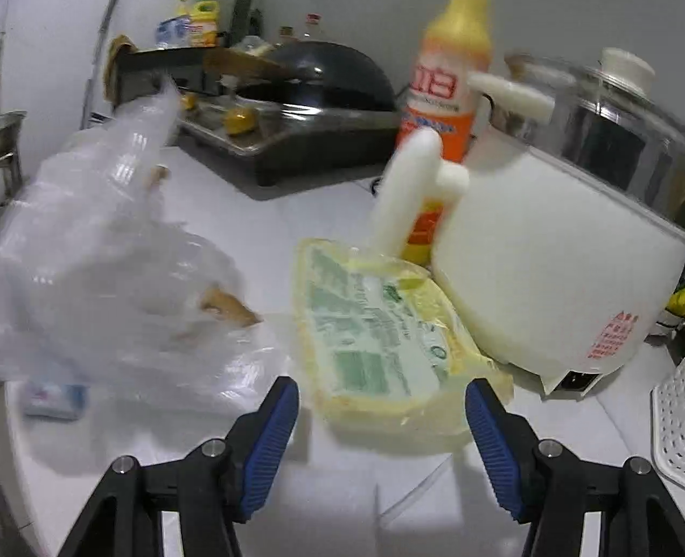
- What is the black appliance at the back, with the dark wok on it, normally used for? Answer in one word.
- cooking
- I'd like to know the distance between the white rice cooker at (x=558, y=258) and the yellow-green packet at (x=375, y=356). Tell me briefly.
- Best guess: 10.3 cm.
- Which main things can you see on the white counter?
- plastic bag, packet, bottle, electric pot, stove
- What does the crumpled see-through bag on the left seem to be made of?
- thin clear plastic
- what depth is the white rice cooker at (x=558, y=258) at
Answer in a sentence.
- It's about 13.8 cm away.
